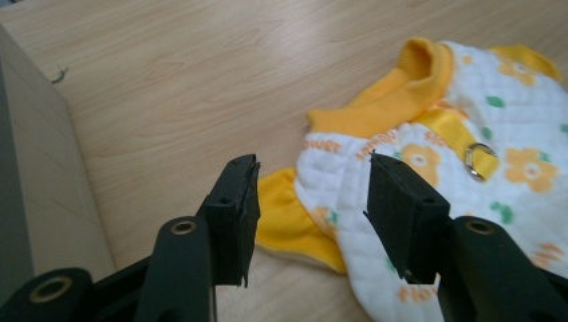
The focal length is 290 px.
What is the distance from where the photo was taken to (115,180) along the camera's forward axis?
0.606 feet

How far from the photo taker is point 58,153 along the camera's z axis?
0.505 feet

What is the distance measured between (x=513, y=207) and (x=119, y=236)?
22.2 cm

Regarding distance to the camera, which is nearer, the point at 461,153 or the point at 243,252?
the point at 243,252

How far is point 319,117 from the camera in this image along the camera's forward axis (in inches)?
7.20

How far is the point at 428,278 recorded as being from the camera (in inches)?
2.94

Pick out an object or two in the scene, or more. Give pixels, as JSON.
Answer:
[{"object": "metal ring", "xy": [477, 161]}]

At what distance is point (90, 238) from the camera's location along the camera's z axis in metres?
0.14

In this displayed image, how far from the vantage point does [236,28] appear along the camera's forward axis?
0.26 metres

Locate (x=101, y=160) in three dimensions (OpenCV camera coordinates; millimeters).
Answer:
(-122, 0, 193)

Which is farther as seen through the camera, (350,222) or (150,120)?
(150,120)

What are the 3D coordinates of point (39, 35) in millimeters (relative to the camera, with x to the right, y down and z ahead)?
(-223, -115, 264)

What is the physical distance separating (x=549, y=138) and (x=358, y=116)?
0.12 meters

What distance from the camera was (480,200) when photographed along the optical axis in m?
0.16

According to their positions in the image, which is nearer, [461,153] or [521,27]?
[461,153]

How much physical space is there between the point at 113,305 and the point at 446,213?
0.253ft

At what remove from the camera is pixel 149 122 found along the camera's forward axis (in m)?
0.21

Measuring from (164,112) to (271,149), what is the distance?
0.09 metres
